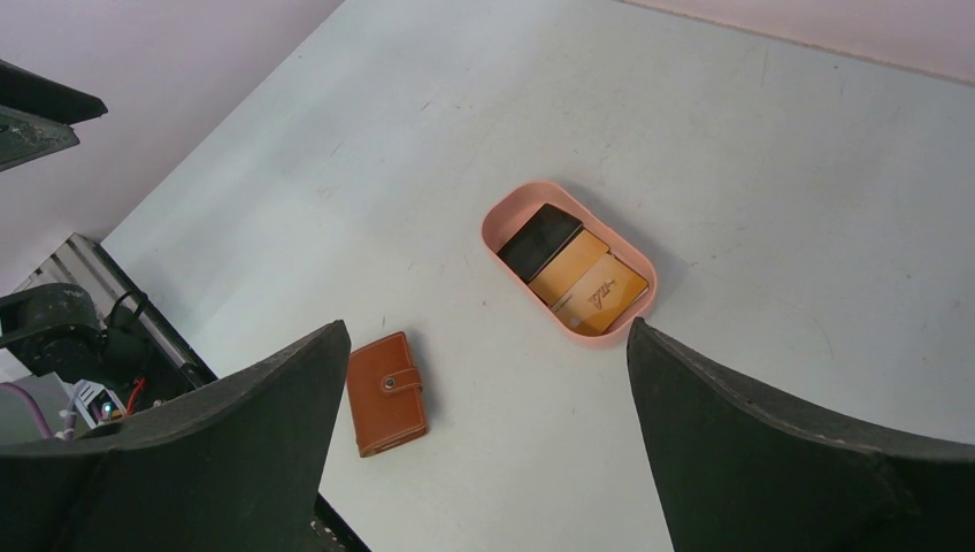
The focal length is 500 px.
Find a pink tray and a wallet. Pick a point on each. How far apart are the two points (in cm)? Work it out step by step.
Pink tray: at (539, 192), depth ~ 53.8 cm
Wallet: at (384, 384), depth ~ 48.3 cm
Offset across the image ~ 25.1 cm
Depth offset = 53.8 - 48.3 = 5.5 cm
Total distance = sqrt(offset across the image**2 + depth offset**2) = sqrt(25.1**2 + 5.5**2) = 25.7 cm
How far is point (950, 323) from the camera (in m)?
0.405
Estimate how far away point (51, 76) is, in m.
0.657
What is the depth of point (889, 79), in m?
0.519
